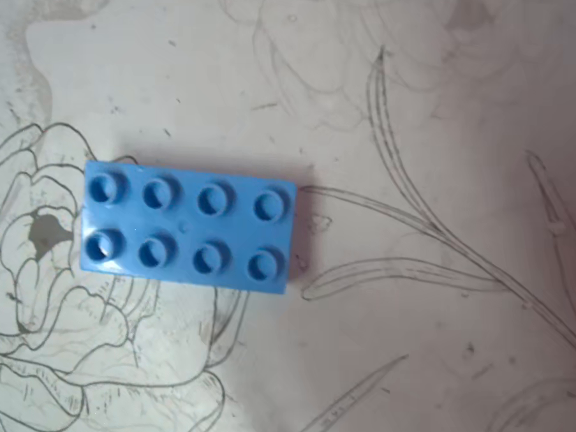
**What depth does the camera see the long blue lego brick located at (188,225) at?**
12.7 centimeters

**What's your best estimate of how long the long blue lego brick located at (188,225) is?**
6.3 centimeters

